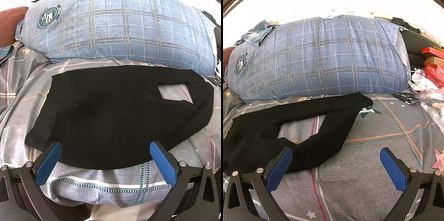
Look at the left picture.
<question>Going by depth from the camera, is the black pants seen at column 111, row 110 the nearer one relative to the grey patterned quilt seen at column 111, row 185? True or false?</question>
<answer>False.</answer>
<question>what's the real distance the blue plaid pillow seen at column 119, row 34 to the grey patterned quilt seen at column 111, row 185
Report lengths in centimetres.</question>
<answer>54.1 centimetres.</answer>
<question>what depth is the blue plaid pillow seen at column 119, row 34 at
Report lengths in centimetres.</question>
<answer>38.9 centimetres.</answer>
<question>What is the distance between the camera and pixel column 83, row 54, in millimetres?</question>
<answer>446 millimetres.</answer>
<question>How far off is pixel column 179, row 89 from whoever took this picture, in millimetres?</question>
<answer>284 millimetres.</answer>
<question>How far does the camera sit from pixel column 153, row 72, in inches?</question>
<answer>12.4 inches.</answer>
